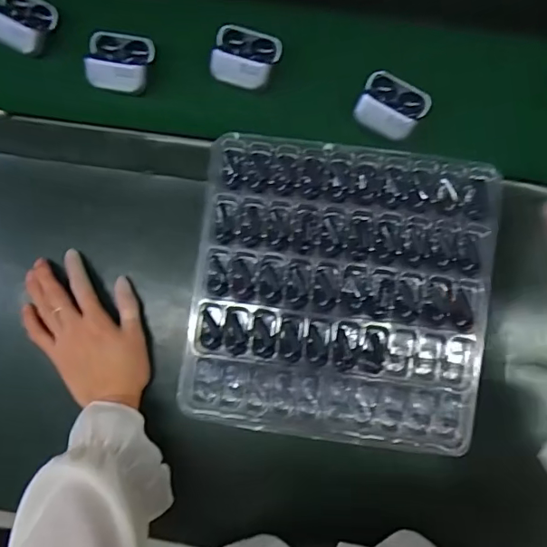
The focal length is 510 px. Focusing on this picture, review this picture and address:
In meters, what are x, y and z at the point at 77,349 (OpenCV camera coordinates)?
(-0.181, 0.070, 0.473)

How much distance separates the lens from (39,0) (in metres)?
0.511

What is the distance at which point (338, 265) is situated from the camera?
1.474 ft

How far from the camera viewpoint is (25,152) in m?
0.511

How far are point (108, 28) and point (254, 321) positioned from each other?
0.322 metres

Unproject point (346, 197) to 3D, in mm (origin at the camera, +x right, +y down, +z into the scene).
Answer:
(64, -67, 452)

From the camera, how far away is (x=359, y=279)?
1.473 ft

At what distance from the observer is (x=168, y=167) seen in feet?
1.658

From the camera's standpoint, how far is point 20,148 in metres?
0.511

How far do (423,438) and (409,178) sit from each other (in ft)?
0.749

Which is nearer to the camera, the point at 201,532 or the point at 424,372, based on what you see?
the point at 424,372

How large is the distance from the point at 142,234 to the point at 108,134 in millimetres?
103

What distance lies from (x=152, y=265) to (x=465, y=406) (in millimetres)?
321

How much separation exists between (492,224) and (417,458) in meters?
0.237

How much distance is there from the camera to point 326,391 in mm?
461

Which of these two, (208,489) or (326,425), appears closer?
(326,425)

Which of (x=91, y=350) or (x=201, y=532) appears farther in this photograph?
(x=201, y=532)

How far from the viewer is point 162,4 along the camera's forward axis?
0.497 meters

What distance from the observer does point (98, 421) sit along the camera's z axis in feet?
1.420

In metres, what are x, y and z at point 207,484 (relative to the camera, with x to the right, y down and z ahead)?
(-0.067, 0.217, 0.527)

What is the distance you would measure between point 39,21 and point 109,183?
0.178 metres
